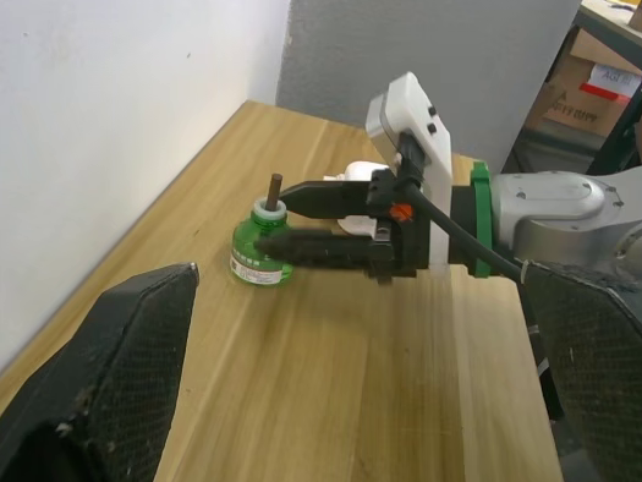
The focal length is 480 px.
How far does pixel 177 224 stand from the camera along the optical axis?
1.169 ft

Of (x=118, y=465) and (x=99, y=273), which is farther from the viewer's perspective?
(x=99, y=273)

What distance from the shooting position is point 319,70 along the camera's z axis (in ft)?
2.267

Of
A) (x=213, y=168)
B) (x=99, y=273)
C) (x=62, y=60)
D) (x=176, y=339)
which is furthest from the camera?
(x=213, y=168)

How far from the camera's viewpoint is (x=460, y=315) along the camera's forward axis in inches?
13.46

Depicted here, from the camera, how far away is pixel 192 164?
42.8 cm

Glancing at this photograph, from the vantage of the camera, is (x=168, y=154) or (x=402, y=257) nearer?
(x=402, y=257)

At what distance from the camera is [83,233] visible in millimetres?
286

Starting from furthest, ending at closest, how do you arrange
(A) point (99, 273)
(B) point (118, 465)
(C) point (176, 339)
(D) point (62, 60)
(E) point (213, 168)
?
(E) point (213, 168), (A) point (99, 273), (D) point (62, 60), (C) point (176, 339), (B) point (118, 465)

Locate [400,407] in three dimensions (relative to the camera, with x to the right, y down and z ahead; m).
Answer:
(0.045, 0.095, 0.272)

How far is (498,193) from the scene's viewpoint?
0.265m

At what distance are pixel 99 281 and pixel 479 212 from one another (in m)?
0.232

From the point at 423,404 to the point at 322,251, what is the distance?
10.6cm

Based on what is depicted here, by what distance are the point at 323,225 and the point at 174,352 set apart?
0.294 m

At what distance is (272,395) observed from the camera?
0.262m

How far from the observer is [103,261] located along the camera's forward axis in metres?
0.317

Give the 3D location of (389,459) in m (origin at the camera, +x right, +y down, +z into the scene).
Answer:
(0.035, 0.113, 0.246)

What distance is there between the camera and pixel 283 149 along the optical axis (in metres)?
0.489

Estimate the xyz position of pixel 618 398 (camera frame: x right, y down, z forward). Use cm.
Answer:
(4.5, 2.4, 7.1)

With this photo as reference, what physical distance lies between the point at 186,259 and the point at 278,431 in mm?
138

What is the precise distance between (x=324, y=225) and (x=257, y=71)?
0.291 m

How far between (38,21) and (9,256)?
10.9cm

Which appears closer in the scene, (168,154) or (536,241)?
(536,241)
